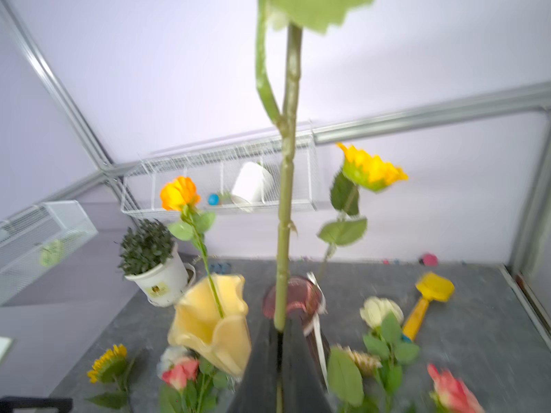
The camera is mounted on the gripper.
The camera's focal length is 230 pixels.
Compute the depth of the surface at (206,225) in camera coordinates. In meters, please.
That's 0.453 meters.
The surface at (86,346) and the surface at (249,205): which one is nearer to the camera?
The surface at (249,205) is closest.
Does the surface at (194,31) lie beyond 0.97 meters of the camera? Reply YES or NO.
NO.
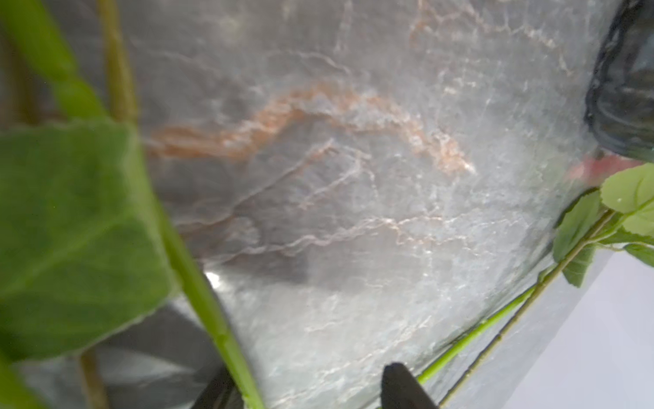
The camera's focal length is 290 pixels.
Compute the depth of the surface at (346,10) in camera coordinates. In meters, please.
That's 0.068 meters.
The surface at (333,33) and the surface at (551,378): which one is nearer to the camera?
The surface at (333,33) is closest.
Does the surface at (347,222) lie beyond 0.2 meters of the camera? Reply YES or NO.
NO.
